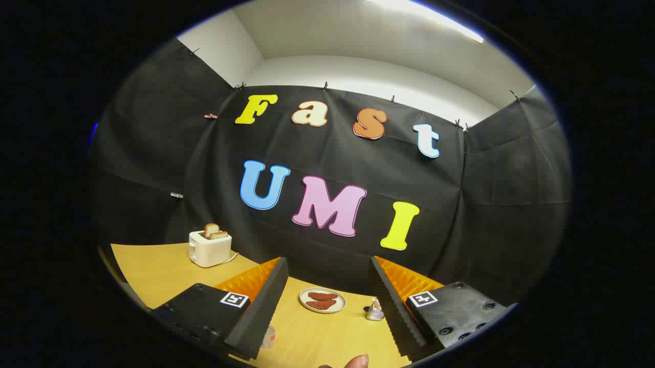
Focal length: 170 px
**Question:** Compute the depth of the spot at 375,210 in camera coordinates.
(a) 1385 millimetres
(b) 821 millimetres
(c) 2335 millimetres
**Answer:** b

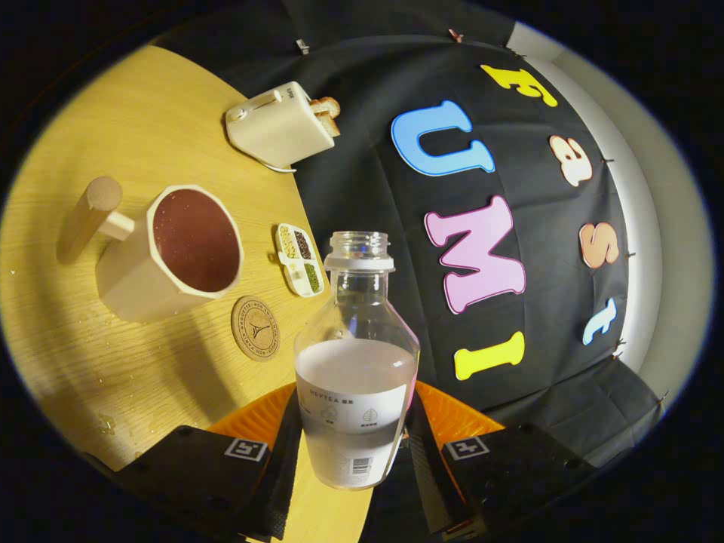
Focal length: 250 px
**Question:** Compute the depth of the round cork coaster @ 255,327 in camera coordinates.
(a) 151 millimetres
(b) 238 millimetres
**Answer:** b

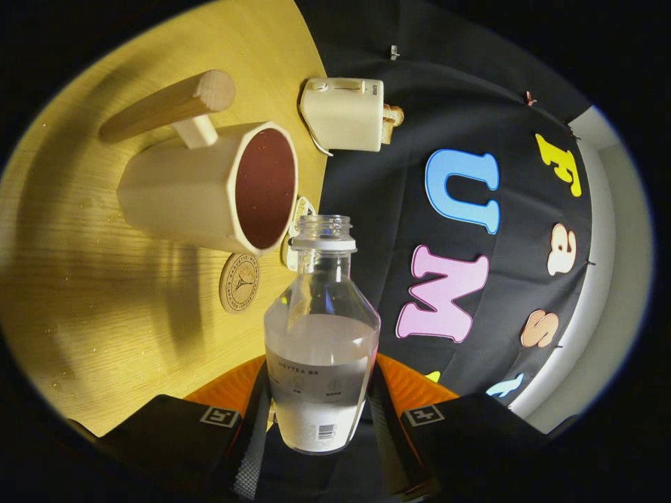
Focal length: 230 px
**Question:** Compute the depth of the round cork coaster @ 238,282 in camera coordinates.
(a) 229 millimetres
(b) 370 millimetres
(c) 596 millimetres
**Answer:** a

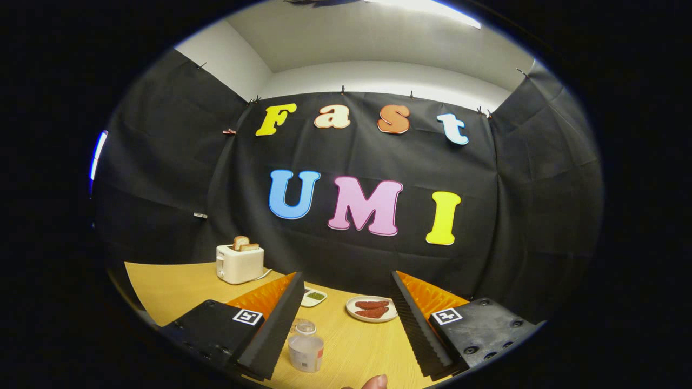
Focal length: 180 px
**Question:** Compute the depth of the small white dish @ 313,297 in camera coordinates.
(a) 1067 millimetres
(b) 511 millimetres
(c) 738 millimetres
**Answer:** b

